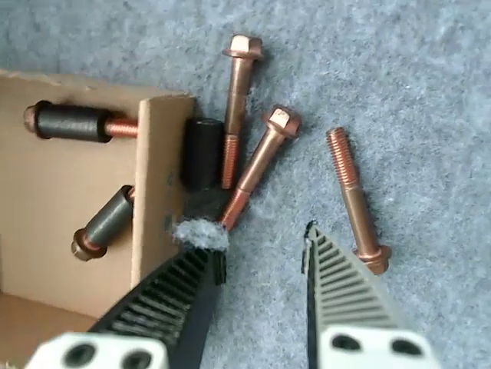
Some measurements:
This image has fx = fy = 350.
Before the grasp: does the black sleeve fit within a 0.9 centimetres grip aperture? No.
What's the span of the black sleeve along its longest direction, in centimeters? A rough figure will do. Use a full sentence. At its longest, the black sleeve measures roughly 4 centimetres.
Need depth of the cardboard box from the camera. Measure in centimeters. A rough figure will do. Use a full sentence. The cardboard box lies at roughly 15 centimetres from the camera.
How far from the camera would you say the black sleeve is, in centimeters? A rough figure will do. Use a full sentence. Along the camera's viewing axis, the black sleeve is 17 centimetres out.
